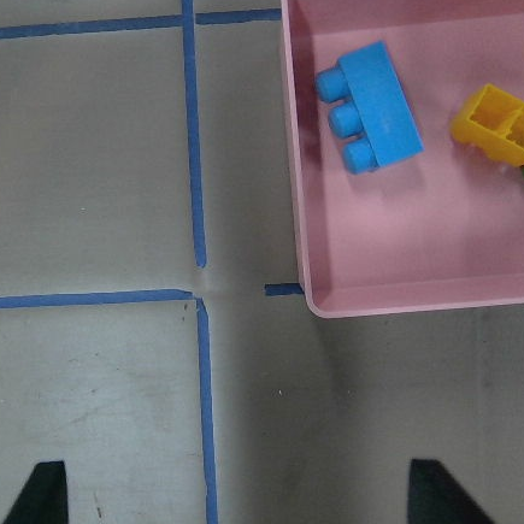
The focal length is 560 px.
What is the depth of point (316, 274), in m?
0.488
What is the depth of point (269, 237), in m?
0.491
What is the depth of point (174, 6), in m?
0.489
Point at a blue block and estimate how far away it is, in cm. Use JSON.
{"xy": [375, 113], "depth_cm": 44.7}
